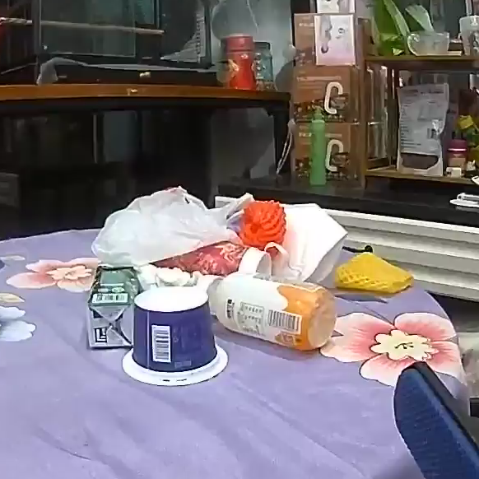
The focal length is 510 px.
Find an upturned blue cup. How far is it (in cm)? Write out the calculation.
Position in the image: (174, 337)
Endpoints: (174, 287), (174, 372)
Span in pixels = 372 - 287 = 85 px
Real span ≈ 7.2 cm
Distance from the camera = focal length · real span / span in pixels = 510 · 7.2 / 85 = 43.2 cm
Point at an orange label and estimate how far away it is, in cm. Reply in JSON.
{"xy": [277, 313], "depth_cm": 43.9}
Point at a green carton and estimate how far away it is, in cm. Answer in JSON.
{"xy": [113, 304], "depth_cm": 45.4}
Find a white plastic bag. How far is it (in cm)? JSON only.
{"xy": [166, 225], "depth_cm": 57.2}
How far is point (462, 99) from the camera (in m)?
1.125
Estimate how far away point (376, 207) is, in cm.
104.3
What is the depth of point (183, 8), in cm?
161.3
